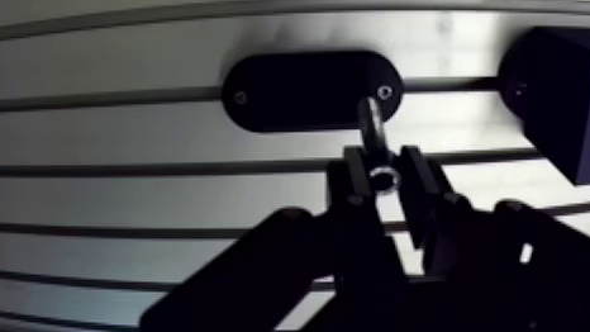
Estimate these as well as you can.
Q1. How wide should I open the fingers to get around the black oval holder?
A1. 4.5 centimeters.

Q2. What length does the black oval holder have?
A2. 10.6 centimeters.

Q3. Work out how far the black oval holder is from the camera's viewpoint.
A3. 27.2 centimeters.

